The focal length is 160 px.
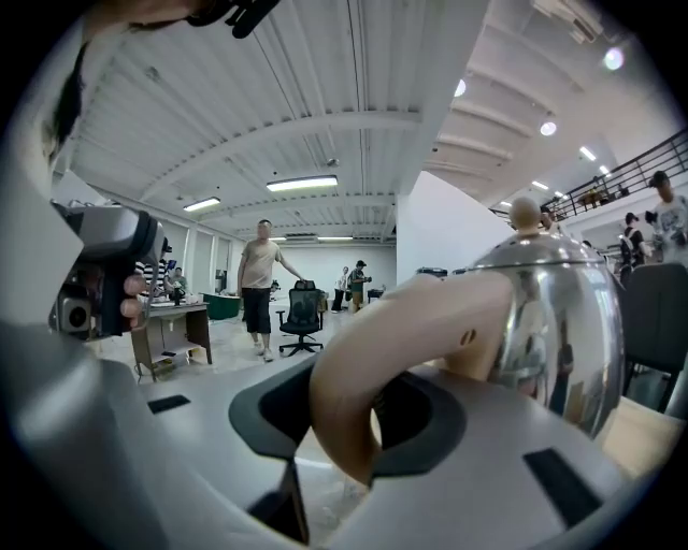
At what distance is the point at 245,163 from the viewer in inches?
80.18

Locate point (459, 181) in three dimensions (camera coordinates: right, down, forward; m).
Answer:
(5.063, -4.231, 5.887)

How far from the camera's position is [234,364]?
5.237ft

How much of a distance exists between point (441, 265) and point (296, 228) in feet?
13.32

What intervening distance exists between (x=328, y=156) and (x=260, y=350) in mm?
2989

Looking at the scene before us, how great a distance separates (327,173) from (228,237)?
433.7 cm

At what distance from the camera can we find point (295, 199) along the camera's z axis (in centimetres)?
328.7

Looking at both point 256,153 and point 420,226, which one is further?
point 420,226

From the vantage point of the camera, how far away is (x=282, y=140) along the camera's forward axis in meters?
1.69

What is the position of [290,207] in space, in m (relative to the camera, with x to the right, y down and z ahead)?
(-1.260, -1.493, 3.376)

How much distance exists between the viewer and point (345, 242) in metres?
5.00

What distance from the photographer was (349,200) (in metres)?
3.17

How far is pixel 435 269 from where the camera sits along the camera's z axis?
8.457ft

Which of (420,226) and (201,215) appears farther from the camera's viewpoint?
(201,215)

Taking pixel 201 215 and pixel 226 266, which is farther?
pixel 226 266

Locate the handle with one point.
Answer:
[366,365]

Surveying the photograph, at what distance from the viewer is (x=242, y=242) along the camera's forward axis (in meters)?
5.16

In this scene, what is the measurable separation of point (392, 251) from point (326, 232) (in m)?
2.14
